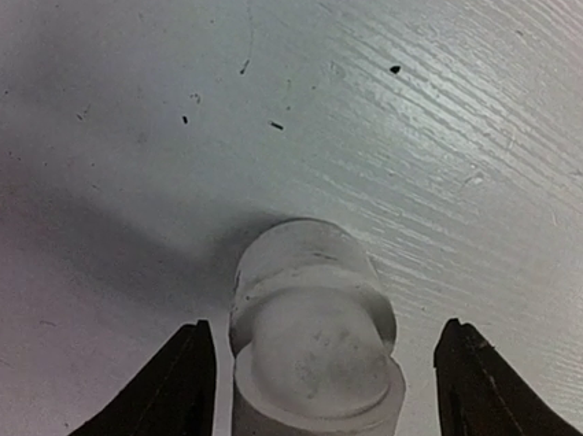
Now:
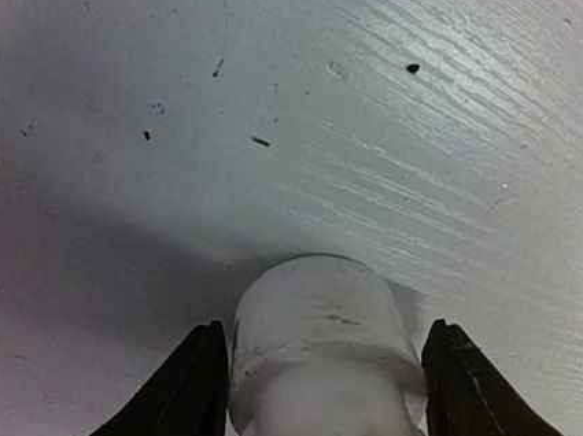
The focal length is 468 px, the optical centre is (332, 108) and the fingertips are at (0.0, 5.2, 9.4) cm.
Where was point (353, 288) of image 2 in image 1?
[336, 240]
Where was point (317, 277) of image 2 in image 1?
[307, 232]
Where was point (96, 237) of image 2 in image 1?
[134, 206]
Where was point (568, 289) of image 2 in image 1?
[536, 264]
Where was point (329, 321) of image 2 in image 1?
[315, 257]
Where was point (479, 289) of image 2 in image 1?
[455, 258]
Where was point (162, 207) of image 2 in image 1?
[193, 180]
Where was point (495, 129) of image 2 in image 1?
[463, 119]
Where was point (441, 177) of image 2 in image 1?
[418, 158]
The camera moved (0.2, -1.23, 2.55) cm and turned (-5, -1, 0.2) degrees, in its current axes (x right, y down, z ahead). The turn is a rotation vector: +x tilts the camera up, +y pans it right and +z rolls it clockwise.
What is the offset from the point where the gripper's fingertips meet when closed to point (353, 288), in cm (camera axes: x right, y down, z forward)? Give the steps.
In image 1: (336, 240)
Lens distortion: small
Without the rotation = (336, 240) rotated by (5, 1, -0.2) degrees = (344, 197)
Disparity in y = 197 - 288 = -91 px
Pixels from centre = 197 - 108 = 89 px
Depth = (focal length × move down - pixels from centre × move ahead) / disparity = (468 × (-1.23) - 89 × 2.55) / (-91) = (-575.64 - 226.95) / (-91) = -802.59 / (-91) = 8.8 cm
Right of the camera ≈ 0.4 cm
Down from the camera ≈ 3.6 cm
From the fingertips = (right, down, depth) - fingertips = (0.4, 3.6, 8.8) - (0.0, 5.2, 9.4) = (0.4, -1.6, -0.6) cm
Would the fingertips close on that exact spot? maybe
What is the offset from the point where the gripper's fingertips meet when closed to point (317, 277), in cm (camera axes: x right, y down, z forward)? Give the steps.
In image 1: (307, 232)
Lens distortion: small
Without the rotation = (307, 232) rotated by (5, 1, -0.2) degrees = (316, 189)
Disparity in y = 189 - 277 = -88 px
Pixels from centre = 189 - 108 = 81 px
Depth = (focal length × move down - pixels from centre × move ahead) / disparity = (468 × (-1.23) - 81 × 2.55) / (-88) = (-575.64 - 206.55) / (-88) = -782.19 / (-88) = 8.9 cm
Right of the camera ≈ -0.3 cm
Down from the camera ≈ 3.4 cm
From the fingertips = (right, down, depth) - fingertips = (-0.3, 3.4, 8.9) - (0.0, 5.2, 9.4) = (-0.3, -1.8, -0.5) cm
Would the fingertips close on that exact spot? no
